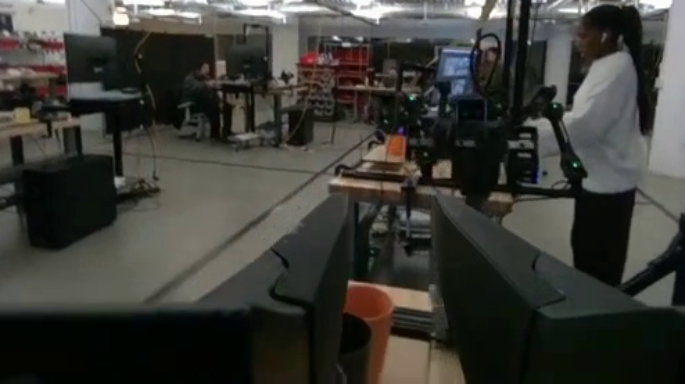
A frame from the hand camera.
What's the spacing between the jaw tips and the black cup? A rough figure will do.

About 37 cm.

